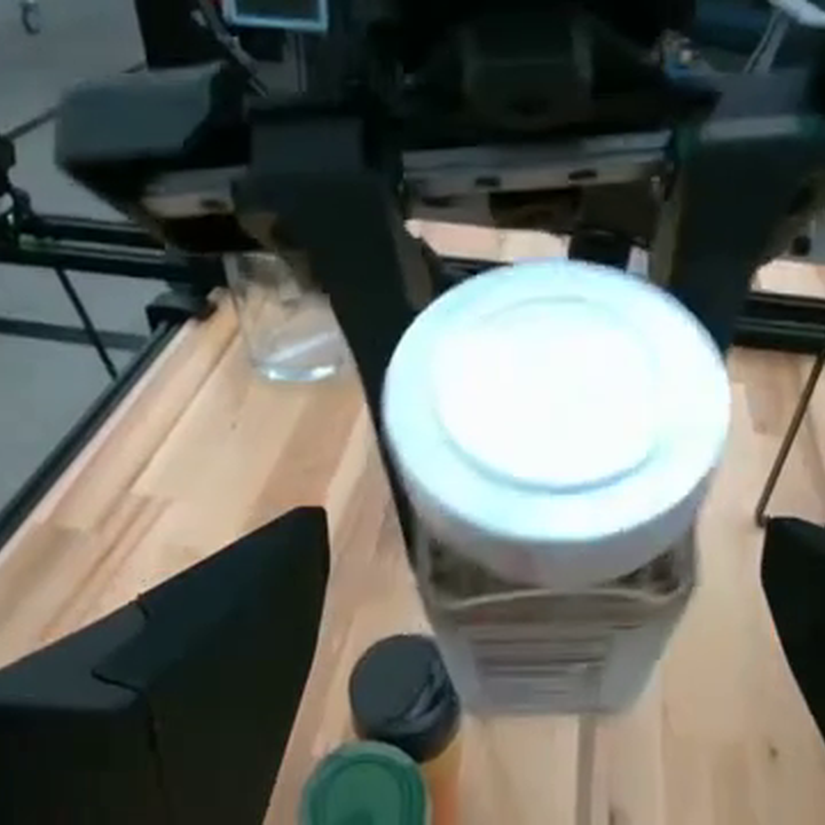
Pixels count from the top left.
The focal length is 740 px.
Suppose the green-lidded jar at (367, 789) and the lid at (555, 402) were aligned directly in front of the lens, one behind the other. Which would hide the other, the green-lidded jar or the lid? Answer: the lid
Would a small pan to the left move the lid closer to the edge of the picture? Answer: yes
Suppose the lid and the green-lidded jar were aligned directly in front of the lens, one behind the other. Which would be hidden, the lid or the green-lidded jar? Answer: the green-lidded jar
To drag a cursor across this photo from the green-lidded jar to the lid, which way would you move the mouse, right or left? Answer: right
